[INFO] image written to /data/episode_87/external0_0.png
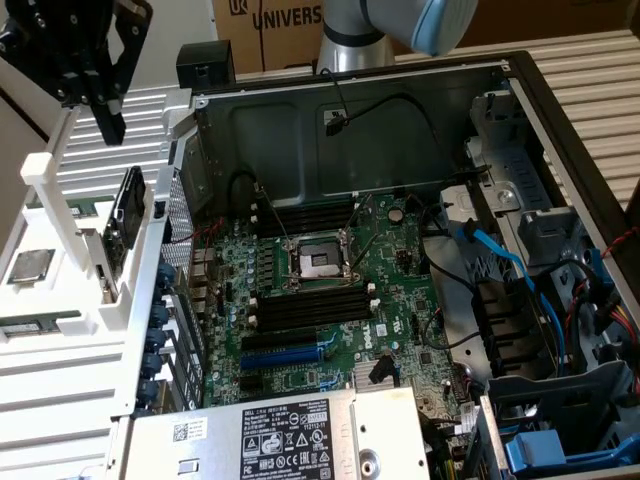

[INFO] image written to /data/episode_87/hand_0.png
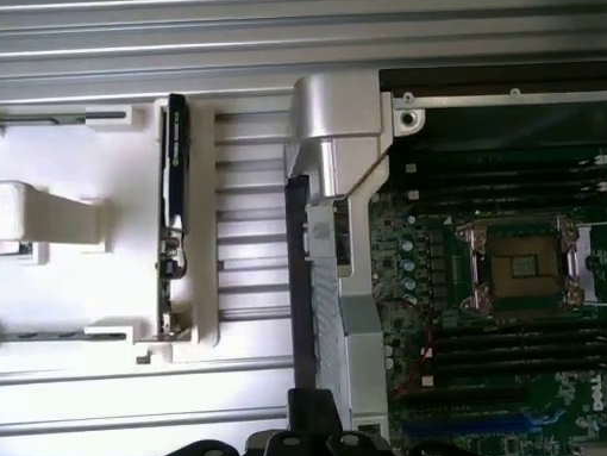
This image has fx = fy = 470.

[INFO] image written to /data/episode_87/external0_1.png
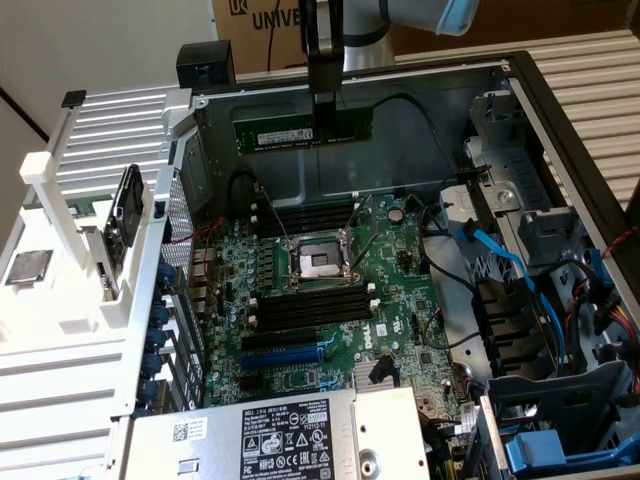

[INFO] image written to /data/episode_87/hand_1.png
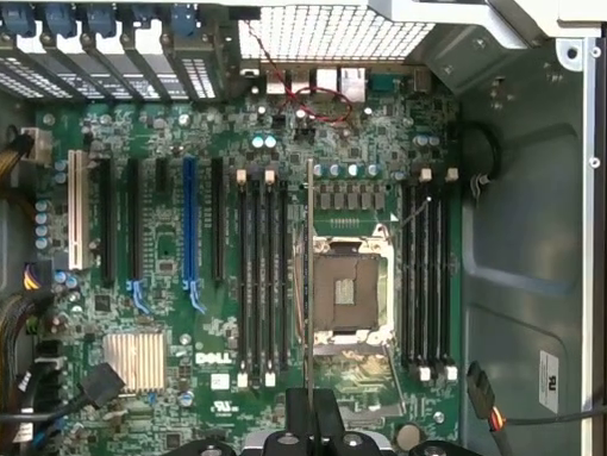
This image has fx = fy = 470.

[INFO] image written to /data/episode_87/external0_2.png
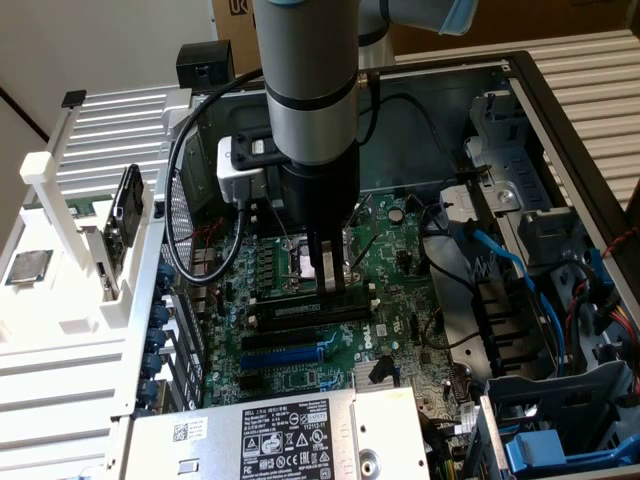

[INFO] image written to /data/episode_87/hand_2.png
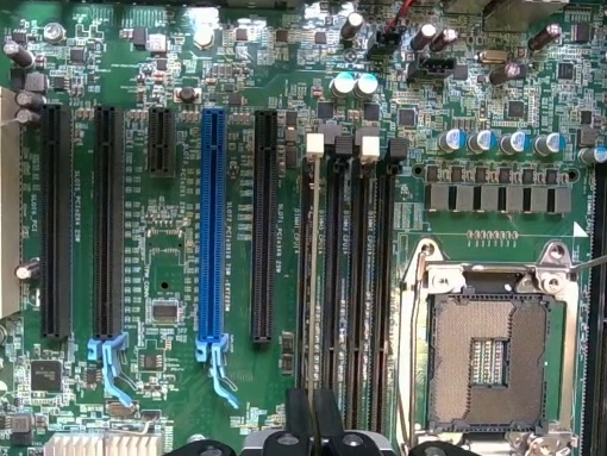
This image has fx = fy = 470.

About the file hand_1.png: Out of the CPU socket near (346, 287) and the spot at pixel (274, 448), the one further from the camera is the CPU socket near (346, 287).
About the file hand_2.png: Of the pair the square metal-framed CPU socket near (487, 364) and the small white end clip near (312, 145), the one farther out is the square metal-framed CPU socket.
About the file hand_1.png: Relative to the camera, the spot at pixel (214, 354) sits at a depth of 35.7 cm.
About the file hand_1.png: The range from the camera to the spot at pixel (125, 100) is 34.7 cm.
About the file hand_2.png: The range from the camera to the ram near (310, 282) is 19.4 cm.
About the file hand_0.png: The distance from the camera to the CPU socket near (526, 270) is 37.4 cm.
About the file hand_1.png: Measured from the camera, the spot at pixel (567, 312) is 24.6 cm away.
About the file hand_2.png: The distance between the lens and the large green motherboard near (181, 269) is 19.0 cm.
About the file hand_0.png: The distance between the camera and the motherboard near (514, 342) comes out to 37.0 cm.
